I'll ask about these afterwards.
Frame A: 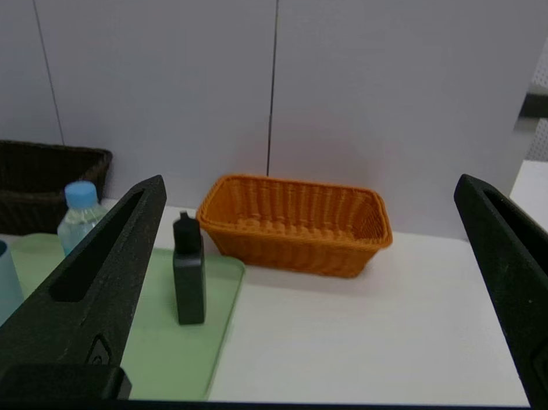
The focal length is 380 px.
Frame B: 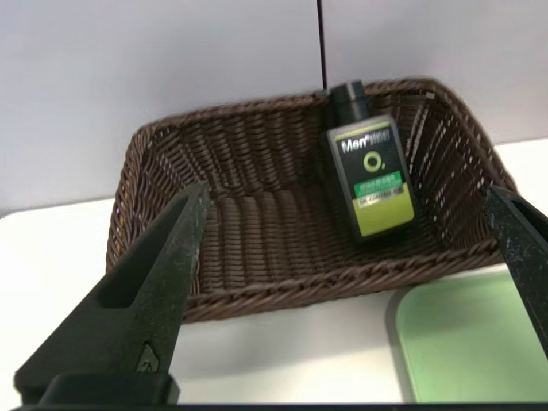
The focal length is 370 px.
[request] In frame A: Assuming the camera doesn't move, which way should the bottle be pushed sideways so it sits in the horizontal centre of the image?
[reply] right
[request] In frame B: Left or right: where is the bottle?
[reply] right
